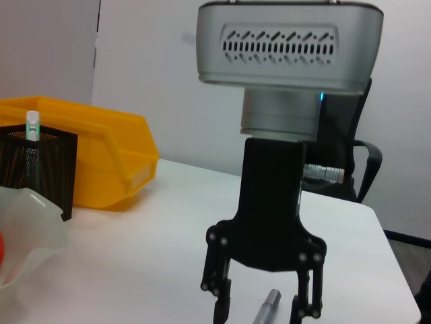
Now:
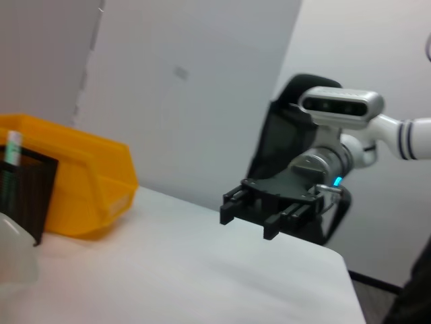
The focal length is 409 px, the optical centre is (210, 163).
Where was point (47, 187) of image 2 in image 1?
[69, 162]
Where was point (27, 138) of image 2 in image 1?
[44, 116]
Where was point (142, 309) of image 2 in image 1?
[173, 269]
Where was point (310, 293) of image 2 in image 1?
[342, 245]
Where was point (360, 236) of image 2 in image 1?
[395, 194]
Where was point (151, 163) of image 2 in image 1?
[172, 135]
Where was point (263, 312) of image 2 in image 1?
hidden
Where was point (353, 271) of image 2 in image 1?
[390, 230]
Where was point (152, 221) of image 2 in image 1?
[177, 190]
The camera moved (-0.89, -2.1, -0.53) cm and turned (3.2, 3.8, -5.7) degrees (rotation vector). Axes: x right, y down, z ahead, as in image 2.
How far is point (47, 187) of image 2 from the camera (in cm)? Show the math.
Match in image 1: (69, 162)
Lens distortion: small
With the camera's turn undone = (69, 162) rotated by (-3.2, -3.8, 5.7) degrees = (38, 169)
Parallax in y = 169 - 187 = -18 px
Pixels from centre = 169 - 163 = 6 px
Depth = (focal length * move down - pixels from centre * move ahead) / parallax = (409 * (-2.1) - 6 * (-0.53)) / (-18) = (-858.9 - (-3.18)) / (-18) = -855.72 / (-18) = 47.5 cm
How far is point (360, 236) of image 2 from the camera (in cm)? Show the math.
Match in image 1: (395, 194)
Lens distortion: small
With the camera's turn undone = (395, 194) rotated by (-3.2, -3.8, 5.7) degrees = (359, 233)
Parallax in y = 233 - 236 = -3 px, too small to triangulate
Estimated depth ~ 259.8 cm
